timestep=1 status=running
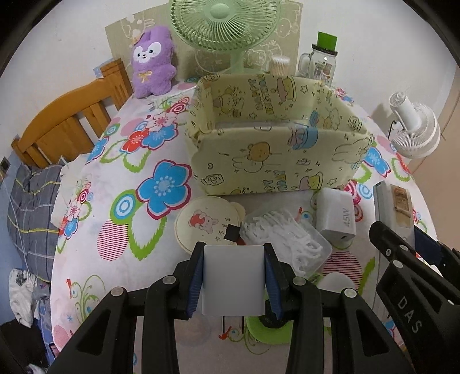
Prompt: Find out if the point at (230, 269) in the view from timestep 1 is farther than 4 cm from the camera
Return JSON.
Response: {"value": true}

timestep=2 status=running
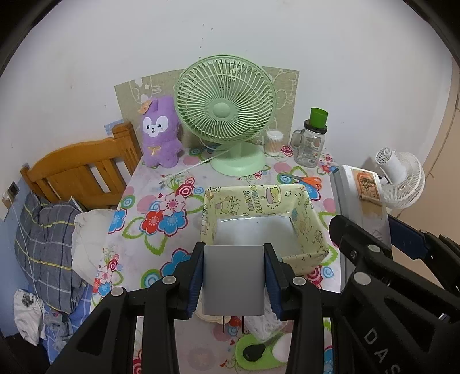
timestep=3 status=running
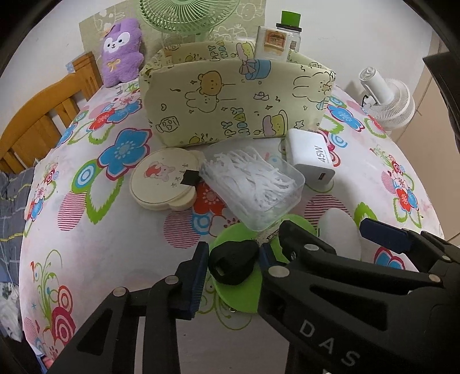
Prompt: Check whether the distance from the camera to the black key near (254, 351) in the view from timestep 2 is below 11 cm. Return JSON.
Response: {"value": false}

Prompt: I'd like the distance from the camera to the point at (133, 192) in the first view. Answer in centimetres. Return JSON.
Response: {"value_cm": 22.8}

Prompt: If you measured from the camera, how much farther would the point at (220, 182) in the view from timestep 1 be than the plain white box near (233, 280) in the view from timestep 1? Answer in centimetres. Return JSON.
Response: {"value_cm": 9.0}

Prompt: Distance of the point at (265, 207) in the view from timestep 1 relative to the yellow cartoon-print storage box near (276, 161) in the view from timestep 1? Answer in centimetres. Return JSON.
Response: {"value_cm": 6.7}

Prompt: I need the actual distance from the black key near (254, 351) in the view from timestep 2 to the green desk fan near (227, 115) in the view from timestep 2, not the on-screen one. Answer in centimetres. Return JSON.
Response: {"value_cm": 42.9}

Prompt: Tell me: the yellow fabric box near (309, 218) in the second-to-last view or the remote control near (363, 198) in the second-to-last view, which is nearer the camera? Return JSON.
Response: {"value": "remote control"}

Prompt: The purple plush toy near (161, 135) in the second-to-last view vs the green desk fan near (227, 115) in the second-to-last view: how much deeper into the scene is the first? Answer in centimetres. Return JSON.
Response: {"value_cm": 14.2}

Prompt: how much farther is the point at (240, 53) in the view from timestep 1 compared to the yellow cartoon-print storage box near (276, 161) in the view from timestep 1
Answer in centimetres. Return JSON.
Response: {"value_cm": 15.9}

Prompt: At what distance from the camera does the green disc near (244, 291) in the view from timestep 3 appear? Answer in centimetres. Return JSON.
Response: {"value_cm": 11.3}

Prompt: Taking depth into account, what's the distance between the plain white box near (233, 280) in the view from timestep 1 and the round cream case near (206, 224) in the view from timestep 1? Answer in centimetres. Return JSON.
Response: {"value_cm": 10.1}

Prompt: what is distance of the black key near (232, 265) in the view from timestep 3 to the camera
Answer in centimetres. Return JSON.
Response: {"value_cm": 11.2}

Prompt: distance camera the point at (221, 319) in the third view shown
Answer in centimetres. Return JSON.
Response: {"value_cm": 10.8}

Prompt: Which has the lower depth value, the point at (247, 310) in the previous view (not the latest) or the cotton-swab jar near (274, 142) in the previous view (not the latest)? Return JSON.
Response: {"value": "point at (247, 310) in the previous view (not the latest)"}

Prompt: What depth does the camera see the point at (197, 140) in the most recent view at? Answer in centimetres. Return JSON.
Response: {"value_cm": 18.0}

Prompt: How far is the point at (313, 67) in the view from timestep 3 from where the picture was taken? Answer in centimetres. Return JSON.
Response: {"value_cm": 12.2}

